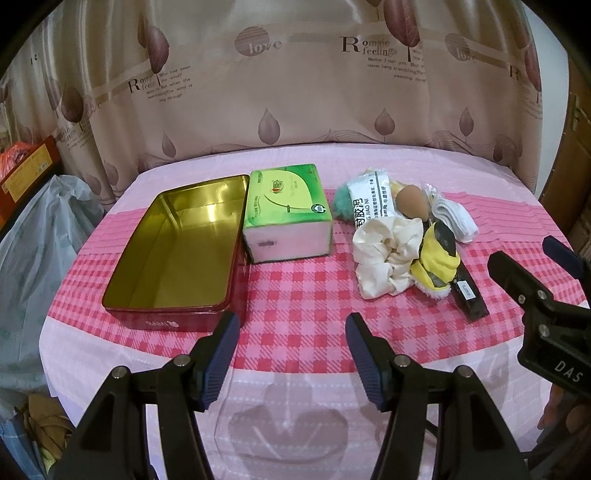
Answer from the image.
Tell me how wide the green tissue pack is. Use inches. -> 3.6 inches
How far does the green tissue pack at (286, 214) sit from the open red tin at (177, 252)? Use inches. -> 7.2 inches
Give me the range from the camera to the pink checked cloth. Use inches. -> 9.0 inches
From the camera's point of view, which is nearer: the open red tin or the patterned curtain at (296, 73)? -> the open red tin
